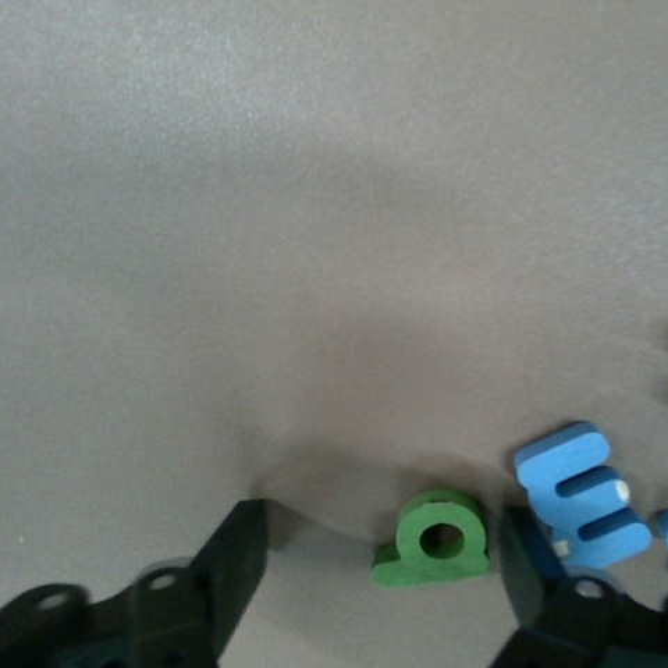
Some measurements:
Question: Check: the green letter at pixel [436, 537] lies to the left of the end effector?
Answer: No.

